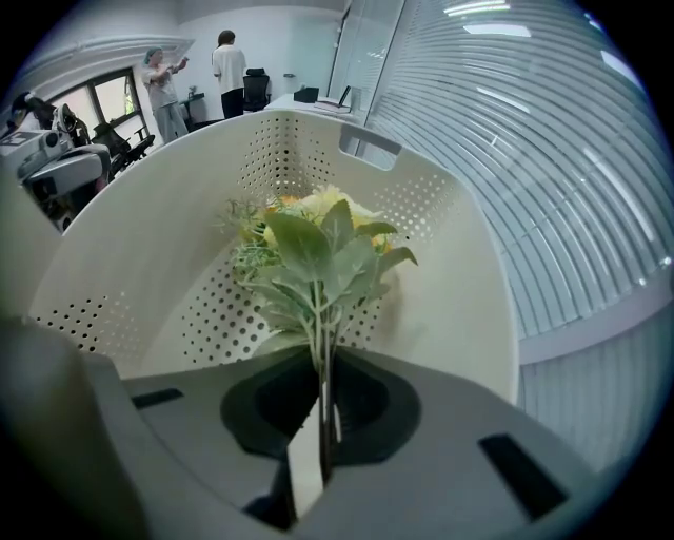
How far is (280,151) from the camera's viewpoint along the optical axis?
0.602 feet

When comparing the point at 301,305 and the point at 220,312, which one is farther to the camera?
the point at 220,312

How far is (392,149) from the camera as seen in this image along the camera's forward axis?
0.143m

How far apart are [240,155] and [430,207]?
230 millimetres

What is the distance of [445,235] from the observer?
0.137m

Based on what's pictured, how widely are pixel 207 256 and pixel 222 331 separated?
0.091 meters

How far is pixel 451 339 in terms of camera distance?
85 mm

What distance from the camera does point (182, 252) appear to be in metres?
0.130

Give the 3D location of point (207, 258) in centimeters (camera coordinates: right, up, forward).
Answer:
(-14.9, 1.2, 16.6)

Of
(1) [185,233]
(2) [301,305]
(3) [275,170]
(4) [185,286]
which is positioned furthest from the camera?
(3) [275,170]

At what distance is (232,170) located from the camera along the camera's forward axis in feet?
0.474

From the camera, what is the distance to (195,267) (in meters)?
0.152

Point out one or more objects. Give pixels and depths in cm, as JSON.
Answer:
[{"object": "basket wall", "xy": [442, 285], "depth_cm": 11.8}, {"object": "flowers", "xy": [316, 247], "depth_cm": 10.3}]

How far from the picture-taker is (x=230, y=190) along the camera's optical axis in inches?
6.14

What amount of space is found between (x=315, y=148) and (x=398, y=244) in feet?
0.569

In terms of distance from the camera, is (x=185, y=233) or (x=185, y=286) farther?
(x=185, y=286)

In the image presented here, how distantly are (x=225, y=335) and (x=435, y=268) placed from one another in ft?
0.724

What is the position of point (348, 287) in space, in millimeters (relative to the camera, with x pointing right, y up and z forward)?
(12, -12, 102)
